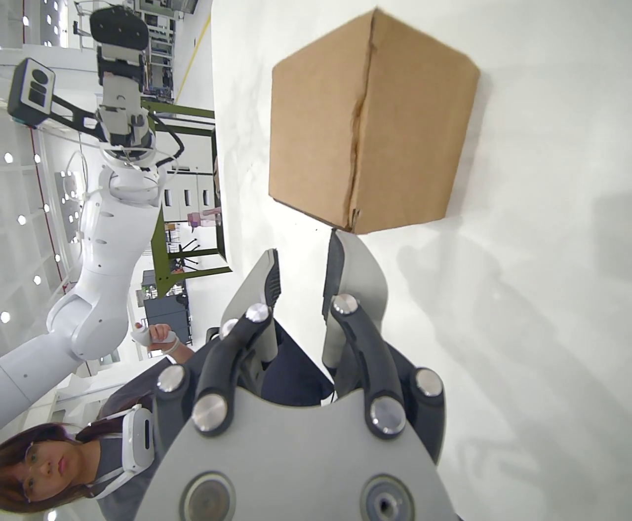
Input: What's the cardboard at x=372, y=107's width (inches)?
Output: 4.4
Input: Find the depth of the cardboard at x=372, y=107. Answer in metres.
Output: 0.089
